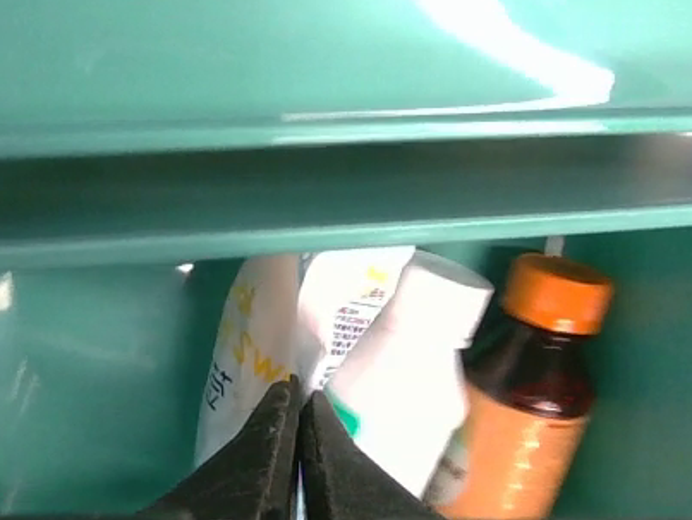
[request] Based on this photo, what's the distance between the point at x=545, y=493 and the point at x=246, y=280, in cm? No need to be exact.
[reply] ~12 cm
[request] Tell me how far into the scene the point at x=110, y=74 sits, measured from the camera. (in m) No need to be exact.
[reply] ~0.07 m
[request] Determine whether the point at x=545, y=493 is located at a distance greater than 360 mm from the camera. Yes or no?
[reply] no
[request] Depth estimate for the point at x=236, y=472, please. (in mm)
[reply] ~92 mm
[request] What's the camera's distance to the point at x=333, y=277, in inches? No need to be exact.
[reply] ~6 in
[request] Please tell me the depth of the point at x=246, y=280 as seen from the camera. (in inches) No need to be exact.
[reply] ~7 in
